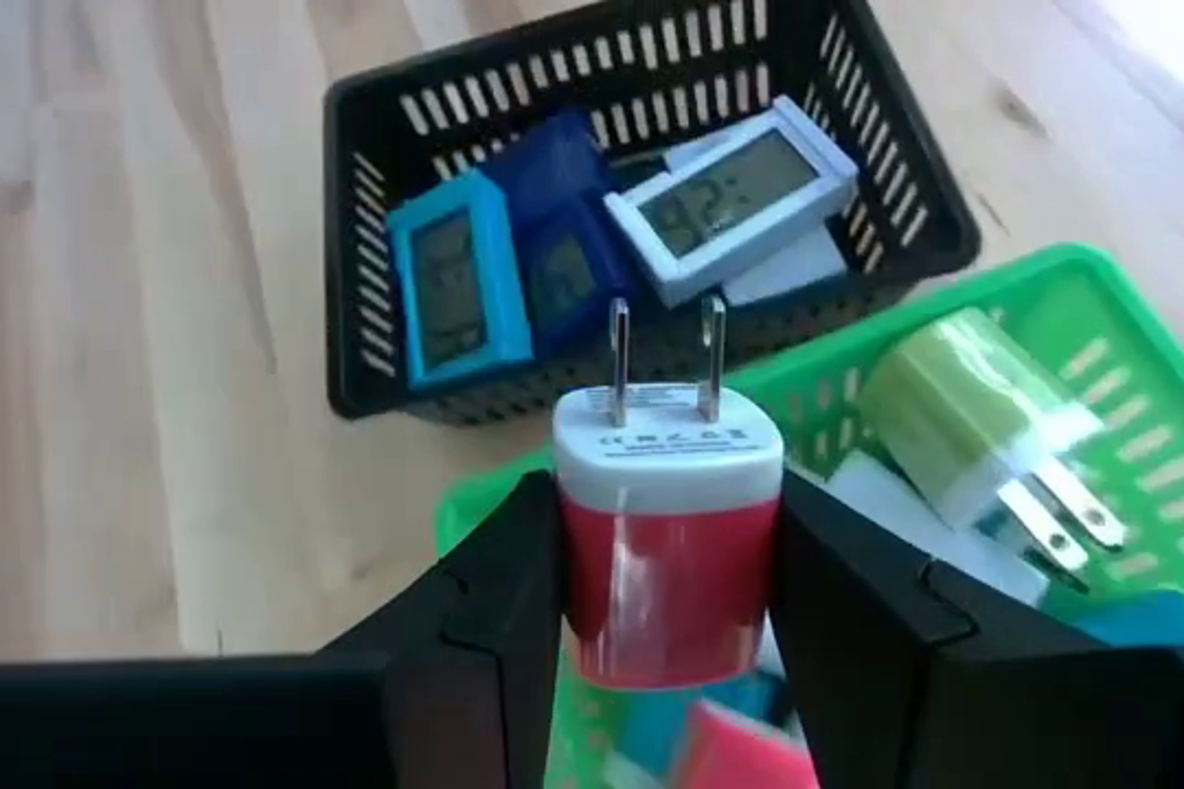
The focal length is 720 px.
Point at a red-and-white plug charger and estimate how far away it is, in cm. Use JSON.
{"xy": [669, 448], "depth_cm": 8.9}
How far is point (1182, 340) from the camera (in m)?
0.194
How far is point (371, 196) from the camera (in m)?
0.214
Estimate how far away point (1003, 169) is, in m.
0.224
